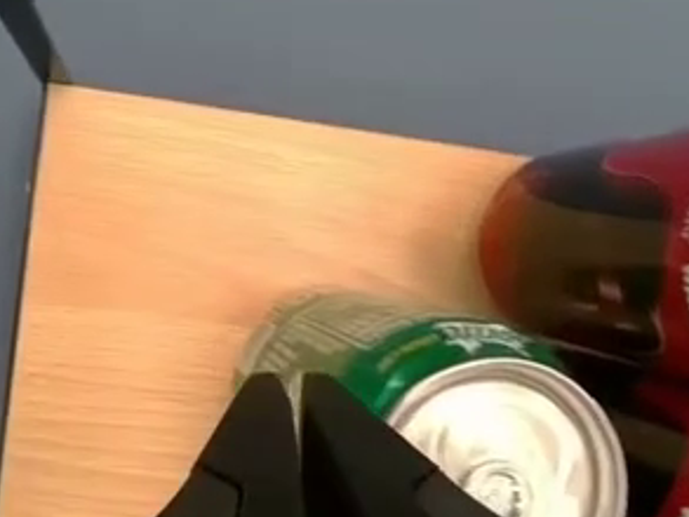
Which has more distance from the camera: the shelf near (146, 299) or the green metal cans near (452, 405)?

The shelf

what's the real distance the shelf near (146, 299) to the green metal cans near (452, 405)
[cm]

13.5 cm

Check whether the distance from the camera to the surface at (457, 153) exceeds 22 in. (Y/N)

N

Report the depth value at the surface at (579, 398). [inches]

5.9 in

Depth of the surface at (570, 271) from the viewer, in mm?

221 mm

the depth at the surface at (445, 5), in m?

0.329 m

